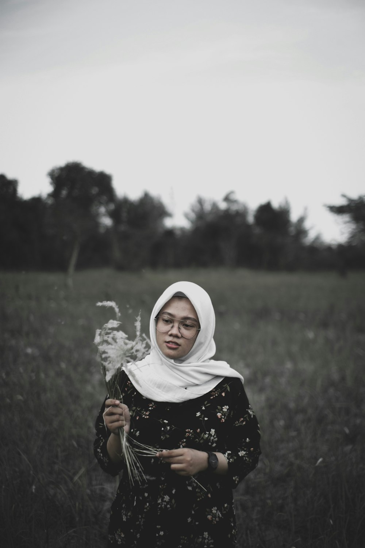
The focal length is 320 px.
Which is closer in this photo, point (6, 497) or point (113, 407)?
point (113, 407)

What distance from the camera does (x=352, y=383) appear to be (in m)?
4.54

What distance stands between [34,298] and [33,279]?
261 mm

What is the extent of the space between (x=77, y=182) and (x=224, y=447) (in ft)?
12.6

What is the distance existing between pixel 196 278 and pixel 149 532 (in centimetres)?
766

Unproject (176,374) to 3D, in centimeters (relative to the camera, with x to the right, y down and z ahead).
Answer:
(-3, 48, 153)

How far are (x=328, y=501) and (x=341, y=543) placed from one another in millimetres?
290

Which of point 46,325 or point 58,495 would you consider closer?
point 58,495

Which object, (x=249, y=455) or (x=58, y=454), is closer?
(x=249, y=455)

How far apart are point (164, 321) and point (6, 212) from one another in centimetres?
348

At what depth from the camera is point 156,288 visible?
5570mm

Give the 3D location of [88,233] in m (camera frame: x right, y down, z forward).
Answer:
(-1.43, -0.61, 4.93)

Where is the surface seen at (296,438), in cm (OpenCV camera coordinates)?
(123, 177, 347)

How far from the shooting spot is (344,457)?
9.45ft

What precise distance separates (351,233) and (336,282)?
7.06 meters

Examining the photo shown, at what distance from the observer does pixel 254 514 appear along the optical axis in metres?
2.52

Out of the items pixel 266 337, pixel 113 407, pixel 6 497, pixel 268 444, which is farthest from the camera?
pixel 266 337

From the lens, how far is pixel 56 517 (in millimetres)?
2234

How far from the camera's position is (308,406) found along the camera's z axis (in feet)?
13.4

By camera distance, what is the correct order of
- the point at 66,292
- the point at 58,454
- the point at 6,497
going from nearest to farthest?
1. the point at 6,497
2. the point at 58,454
3. the point at 66,292

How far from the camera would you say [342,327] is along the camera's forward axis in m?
7.14

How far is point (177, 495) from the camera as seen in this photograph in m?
1.52

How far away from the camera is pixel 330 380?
15.6 ft
